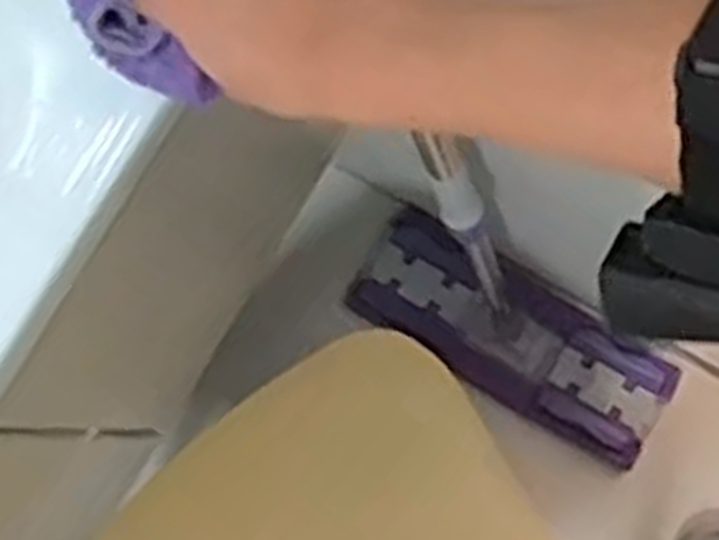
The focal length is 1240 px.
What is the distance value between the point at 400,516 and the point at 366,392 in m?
0.090

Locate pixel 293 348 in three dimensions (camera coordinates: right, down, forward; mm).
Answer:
(-65, 77, 1252)

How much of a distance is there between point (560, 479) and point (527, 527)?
1.215ft

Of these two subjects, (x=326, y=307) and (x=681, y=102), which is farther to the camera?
(x=326, y=307)

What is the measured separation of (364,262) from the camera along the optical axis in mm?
1272

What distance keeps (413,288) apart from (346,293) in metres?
0.070

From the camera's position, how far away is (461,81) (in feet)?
1.283

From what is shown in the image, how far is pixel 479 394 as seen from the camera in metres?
1.273

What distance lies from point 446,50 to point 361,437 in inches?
21.11

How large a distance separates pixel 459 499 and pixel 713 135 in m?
0.599

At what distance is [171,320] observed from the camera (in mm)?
1209

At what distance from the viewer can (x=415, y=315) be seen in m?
1.279

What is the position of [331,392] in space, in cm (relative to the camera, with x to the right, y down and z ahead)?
(-2.0, 8.7, 89.9)

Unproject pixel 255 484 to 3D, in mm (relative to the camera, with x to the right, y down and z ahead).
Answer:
(-72, 150, 888)

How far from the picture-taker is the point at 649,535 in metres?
1.237

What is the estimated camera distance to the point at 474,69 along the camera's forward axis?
1.268 ft

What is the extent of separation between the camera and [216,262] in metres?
1.230

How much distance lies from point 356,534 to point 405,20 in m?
0.553

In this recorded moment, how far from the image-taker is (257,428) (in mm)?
894
